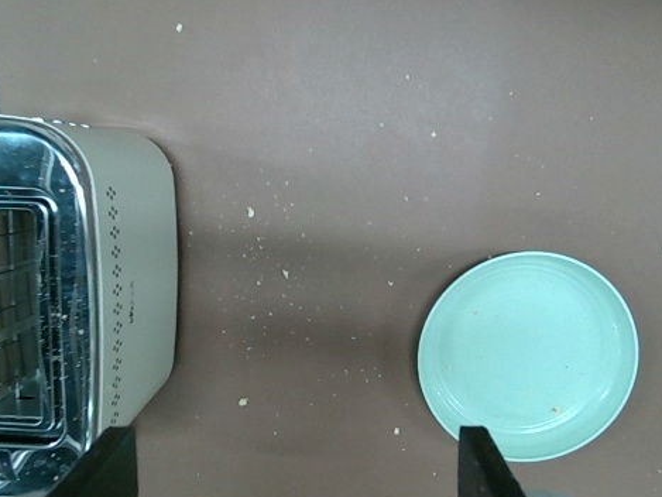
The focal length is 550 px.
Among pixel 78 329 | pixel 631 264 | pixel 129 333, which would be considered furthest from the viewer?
pixel 631 264

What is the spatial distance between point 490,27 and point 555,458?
1.349ft

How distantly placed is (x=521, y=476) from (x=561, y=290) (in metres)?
0.191

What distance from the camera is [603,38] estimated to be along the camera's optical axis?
0.471m

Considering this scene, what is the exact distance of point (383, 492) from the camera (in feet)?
1.800

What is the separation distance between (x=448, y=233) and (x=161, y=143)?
0.277m

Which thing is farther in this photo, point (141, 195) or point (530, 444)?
point (530, 444)

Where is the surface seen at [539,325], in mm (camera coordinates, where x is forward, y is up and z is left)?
(508, -71, -194)

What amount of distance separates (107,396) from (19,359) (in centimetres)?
6.7

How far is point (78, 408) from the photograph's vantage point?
1.153 ft

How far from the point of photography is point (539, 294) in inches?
19.77

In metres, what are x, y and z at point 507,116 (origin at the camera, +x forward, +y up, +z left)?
(0.486, 0.119, -0.158)

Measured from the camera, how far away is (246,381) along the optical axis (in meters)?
0.535

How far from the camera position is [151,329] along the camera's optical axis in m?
0.445

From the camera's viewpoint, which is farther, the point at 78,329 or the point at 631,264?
the point at 631,264

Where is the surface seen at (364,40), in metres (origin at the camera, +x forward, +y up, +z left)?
(0.480, 0.185, -0.030)

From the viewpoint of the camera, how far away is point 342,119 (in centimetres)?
49.2

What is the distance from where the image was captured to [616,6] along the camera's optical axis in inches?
18.36

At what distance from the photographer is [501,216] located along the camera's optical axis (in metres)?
0.500

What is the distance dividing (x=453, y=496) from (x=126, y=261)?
390mm

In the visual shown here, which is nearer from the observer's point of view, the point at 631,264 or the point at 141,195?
the point at 141,195

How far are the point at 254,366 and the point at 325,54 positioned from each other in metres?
0.299

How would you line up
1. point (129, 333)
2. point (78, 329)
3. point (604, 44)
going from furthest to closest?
point (604, 44) > point (129, 333) > point (78, 329)
